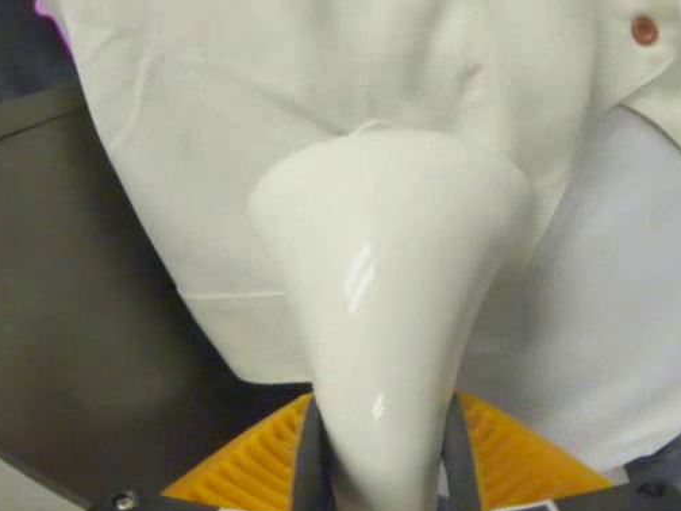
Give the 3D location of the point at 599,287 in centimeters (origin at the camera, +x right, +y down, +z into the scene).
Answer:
(13.0, 2.1, 19.6)

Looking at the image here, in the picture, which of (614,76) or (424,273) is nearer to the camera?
(424,273)

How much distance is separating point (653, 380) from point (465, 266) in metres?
0.186

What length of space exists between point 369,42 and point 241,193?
0.286ft

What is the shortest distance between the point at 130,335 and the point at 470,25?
8.50 inches

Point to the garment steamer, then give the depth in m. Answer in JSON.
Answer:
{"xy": [388, 299], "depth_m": 0.128}

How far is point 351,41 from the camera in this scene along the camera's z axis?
0.149 m

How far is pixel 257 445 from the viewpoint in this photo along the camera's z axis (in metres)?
0.114

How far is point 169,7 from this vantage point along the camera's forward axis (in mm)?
143

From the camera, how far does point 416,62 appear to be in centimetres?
15.4

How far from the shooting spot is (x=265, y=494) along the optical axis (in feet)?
0.296

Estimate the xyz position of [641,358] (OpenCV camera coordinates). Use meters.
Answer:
(0.169, 0.073, 0.206)

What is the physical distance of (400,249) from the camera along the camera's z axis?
0.131 meters

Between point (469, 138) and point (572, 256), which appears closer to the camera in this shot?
point (469, 138)

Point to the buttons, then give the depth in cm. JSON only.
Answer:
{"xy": [642, 30], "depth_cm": 13.8}

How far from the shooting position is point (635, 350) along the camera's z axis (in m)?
0.205

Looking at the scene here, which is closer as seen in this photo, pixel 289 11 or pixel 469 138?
pixel 289 11

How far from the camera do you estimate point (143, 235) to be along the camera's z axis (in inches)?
8.47

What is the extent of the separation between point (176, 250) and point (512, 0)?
19.2 centimetres
